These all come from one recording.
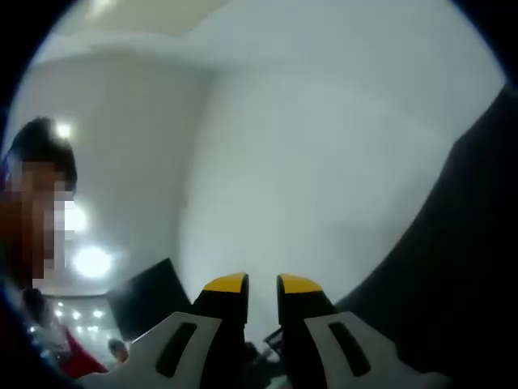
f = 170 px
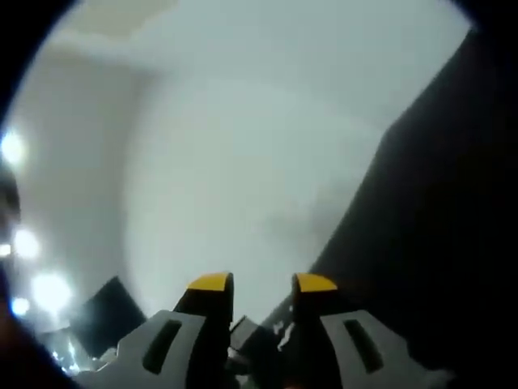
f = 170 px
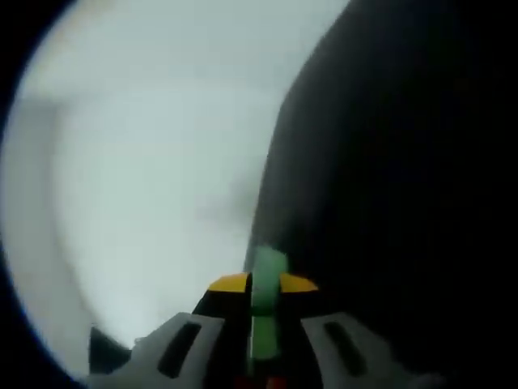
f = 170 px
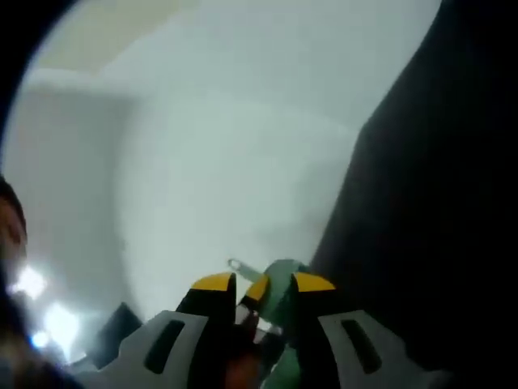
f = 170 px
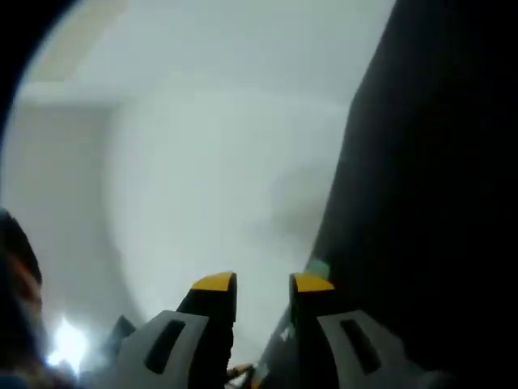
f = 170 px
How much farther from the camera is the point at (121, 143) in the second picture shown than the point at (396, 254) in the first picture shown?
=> 0.77 m
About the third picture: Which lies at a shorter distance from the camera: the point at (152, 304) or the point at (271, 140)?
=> the point at (271, 140)
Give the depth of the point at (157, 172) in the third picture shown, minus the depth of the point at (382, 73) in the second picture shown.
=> 0.36 m
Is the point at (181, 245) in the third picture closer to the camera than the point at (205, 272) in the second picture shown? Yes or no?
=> yes
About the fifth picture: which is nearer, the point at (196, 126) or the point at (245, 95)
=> the point at (245, 95)
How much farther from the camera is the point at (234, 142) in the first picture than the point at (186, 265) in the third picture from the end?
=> 0.32 m
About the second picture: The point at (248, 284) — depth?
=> 0.75 m
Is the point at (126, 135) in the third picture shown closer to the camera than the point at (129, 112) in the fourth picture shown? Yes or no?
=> yes
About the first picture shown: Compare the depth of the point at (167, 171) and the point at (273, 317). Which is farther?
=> the point at (167, 171)
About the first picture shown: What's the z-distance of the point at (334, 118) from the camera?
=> 0.57 m
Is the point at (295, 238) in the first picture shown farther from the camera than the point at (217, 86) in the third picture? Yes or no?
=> yes
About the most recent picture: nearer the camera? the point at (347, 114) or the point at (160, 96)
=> the point at (347, 114)
